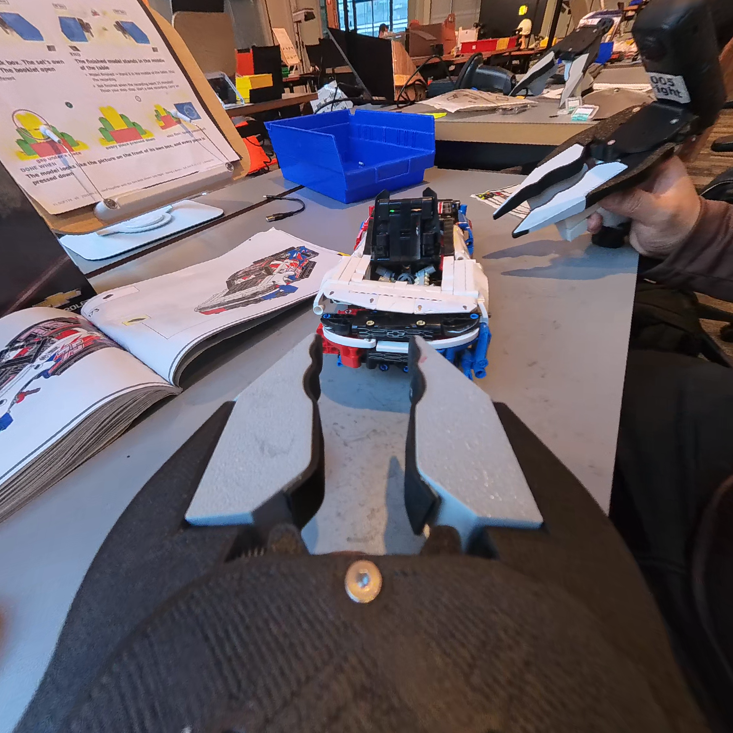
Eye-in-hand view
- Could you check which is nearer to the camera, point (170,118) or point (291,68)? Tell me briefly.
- Point (170,118), by the look of it.
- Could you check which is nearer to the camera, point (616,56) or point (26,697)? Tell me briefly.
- Point (26,697), by the look of it.
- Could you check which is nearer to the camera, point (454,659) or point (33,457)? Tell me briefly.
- Point (454,659), by the look of it.
